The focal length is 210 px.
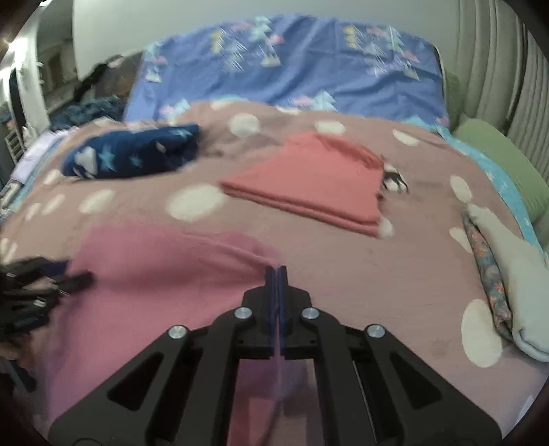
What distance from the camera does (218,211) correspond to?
0.214m

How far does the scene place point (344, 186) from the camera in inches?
10.13

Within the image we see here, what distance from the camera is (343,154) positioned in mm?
372

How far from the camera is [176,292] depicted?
13.1cm

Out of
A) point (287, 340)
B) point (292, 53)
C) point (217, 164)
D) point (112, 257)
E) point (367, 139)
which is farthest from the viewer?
point (292, 53)

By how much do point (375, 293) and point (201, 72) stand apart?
0.997m

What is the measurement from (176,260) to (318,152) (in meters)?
0.328

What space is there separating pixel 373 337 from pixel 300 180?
0.215 meters

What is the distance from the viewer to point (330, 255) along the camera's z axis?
171 millimetres

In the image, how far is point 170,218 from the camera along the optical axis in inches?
8.13

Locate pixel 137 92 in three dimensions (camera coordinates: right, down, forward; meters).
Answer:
(-0.680, -0.619, 0.742)

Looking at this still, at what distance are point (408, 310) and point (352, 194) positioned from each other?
150mm

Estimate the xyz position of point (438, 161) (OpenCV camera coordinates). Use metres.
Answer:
(0.377, -0.130, 0.364)

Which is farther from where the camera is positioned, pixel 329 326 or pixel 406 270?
pixel 406 270

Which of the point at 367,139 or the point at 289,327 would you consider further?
the point at 367,139

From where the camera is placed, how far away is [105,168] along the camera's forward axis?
33.4 cm

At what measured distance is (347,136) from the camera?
410 millimetres
